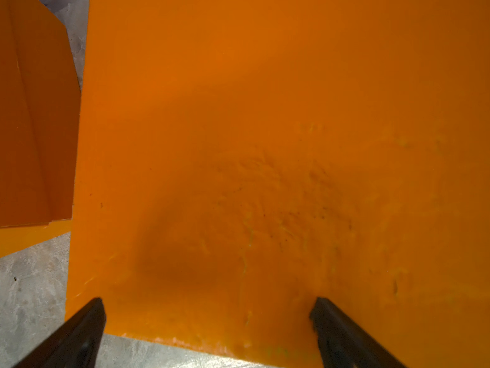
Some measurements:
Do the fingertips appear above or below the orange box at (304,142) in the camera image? below
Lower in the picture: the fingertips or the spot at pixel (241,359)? the spot at pixel (241,359)
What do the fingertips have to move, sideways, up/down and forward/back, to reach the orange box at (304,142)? 4.4 cm to the right; 6.0 cm up; 4.3 cm forward
